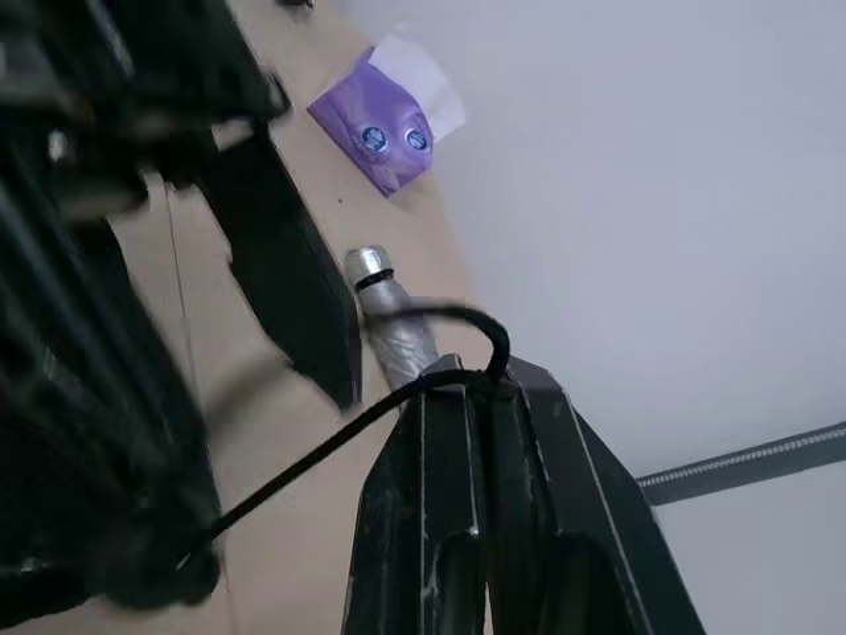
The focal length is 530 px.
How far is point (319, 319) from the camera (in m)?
0.128
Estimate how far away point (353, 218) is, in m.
0.454
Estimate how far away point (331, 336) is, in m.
0.127
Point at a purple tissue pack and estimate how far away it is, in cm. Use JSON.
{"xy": [368, 113], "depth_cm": 46.1}
